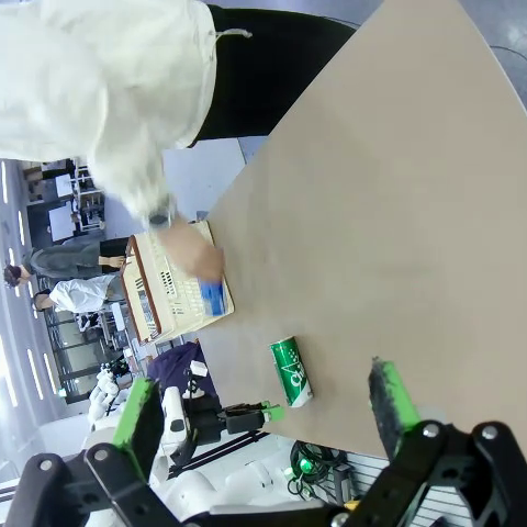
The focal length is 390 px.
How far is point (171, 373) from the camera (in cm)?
228.0
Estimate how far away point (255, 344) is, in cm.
94.2
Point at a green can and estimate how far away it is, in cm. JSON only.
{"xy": [287, 357], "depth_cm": 74.8}
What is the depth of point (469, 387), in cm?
43.5
